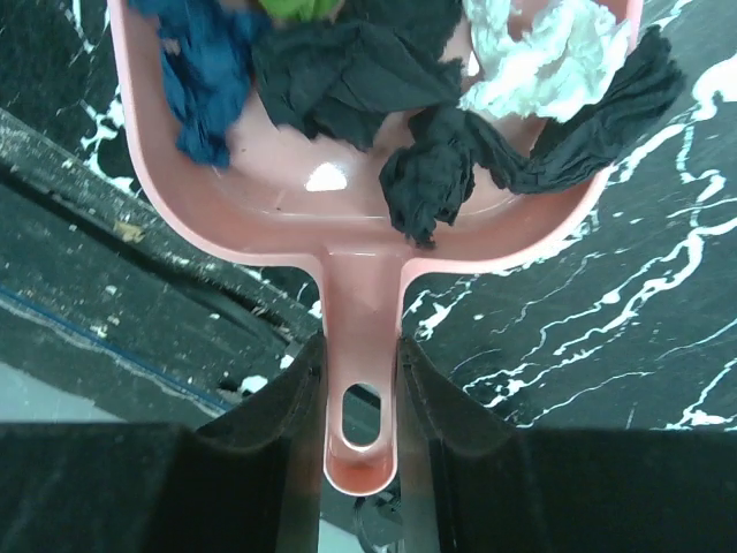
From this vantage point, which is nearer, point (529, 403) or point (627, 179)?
point (627, 179)

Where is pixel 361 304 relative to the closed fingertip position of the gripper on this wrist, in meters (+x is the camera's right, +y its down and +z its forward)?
(-0.001, -0.012, -0.007)

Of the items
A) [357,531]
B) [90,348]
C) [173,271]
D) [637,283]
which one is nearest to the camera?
[637,283]

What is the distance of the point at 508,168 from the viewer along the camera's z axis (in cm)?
12.4

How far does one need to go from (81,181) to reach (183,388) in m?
0.13

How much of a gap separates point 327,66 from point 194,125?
1.87 inches

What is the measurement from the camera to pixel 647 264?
193mm

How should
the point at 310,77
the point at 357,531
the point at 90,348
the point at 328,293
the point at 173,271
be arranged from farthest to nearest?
1. the point at 357,531
2. the point at 90,348
3. the point at 173,271
4. the point at 328,293
5. the point at 310,77

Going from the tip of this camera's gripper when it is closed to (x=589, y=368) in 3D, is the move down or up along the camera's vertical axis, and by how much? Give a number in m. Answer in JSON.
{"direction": "down", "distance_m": 0.025}

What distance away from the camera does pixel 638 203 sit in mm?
177

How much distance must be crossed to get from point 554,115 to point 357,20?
0.186 ft

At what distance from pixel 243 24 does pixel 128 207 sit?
0.401ft

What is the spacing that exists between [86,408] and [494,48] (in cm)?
30.0

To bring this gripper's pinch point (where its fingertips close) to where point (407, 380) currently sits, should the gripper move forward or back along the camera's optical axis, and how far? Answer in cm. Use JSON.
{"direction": "back", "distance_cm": 4.5}

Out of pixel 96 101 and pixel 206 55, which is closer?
pixel 206 55

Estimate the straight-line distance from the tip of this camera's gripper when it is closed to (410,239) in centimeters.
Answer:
3.7

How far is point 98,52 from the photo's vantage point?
158 mm

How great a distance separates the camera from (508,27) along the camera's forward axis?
133 mm

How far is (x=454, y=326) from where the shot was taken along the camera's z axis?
0.22 metres

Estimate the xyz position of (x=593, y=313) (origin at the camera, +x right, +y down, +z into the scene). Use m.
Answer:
(0.105, 0.015, 0.211)

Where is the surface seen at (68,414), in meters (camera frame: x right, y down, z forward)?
(-0.192, 0.085, 0.285)

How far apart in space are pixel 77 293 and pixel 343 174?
163 millimetres

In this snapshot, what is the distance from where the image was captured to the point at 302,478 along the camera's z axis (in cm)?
7.8

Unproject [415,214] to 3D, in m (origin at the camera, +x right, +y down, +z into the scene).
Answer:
(0.013, -0.019, 0.132)

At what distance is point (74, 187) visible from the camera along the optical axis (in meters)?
0.21

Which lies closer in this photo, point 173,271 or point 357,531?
point 173,271

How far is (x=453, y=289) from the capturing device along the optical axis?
0.683ft
